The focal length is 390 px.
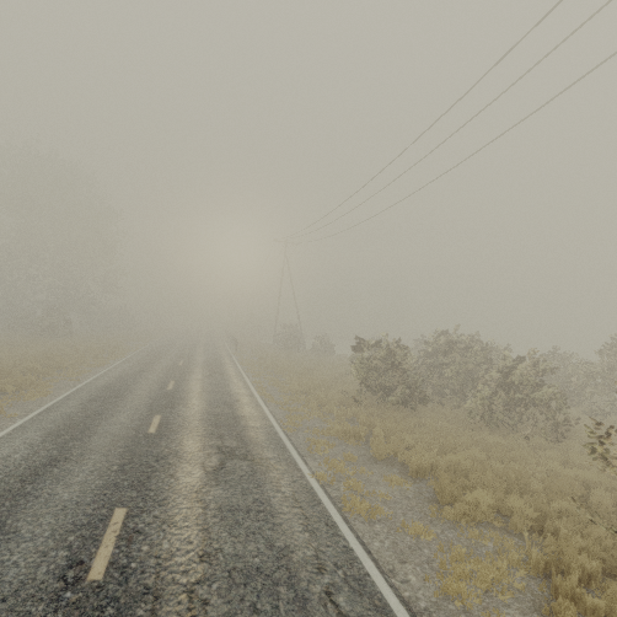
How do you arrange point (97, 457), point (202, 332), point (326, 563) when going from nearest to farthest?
point (326, 563), point (97, 457), point (202, 332)

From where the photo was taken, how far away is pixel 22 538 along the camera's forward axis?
16.5 ft

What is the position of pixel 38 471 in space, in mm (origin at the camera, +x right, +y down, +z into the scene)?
(-5292, 3217, 7184)

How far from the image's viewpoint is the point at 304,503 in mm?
7100

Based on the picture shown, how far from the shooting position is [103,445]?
8.80 meters

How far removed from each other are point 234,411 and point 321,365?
15.1 metres

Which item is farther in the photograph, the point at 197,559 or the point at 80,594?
the point at 197,559

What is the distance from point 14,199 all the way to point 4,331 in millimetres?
12592

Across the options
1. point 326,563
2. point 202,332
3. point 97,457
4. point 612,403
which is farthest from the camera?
point 202,332

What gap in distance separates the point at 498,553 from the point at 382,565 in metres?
2.15

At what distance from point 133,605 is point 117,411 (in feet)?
28.7

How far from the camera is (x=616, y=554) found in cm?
651

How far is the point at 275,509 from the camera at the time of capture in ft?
22.0

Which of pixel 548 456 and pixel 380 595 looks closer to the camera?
pixel 380 595

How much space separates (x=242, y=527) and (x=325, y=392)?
12156 millimetres

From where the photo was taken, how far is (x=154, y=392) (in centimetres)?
1481

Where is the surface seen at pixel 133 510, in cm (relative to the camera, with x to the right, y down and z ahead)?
(-286, 332, 604)

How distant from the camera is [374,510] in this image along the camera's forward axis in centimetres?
748

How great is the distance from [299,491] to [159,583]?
139 inches

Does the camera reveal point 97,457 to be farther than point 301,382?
No

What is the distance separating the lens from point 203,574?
4.72 meters

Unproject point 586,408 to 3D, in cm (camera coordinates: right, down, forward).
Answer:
(1263, 469, 1855)

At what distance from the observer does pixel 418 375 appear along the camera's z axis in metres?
16.0
